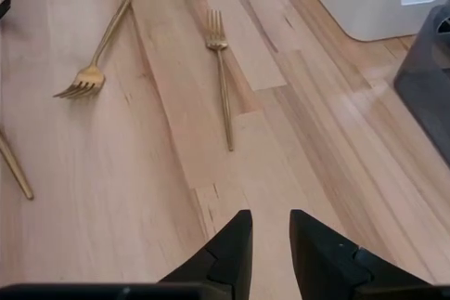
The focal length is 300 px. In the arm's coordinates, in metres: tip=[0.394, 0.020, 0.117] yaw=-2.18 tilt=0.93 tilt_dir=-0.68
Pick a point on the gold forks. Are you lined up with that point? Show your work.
Gold forks: at (221, 75)
Going straight down, the gripper lands at: (244, 289)
Error right in the picture ≈ -0.029 m
Error up in the picture ≈ 0.213 m
Picture right, in the arm's axes = (cos(yaw), sin(yaw)) = (cos(-2.18), sin(-2.18)) = (-0.572, -0.820)
Picture up, in the arm's axes = (-sin(yaw), cos(yaw)) = (0.820, -0.572)
Move = error right · picture right + error up · picture up = -0.029 · (-0.572, -0.820) + 0.213 · (0.820, -0.572) = (0.191, -0.098) m
Goal = tip + move = (0.394, 0.020) + (0.191, -0.098) = (0.585, -0.078) m
Distance to move = √(0.191² + (-0.098)²) = 0.215 m
Lined up (within 0.02 m)? 0.215 ≥ 0.02, so no
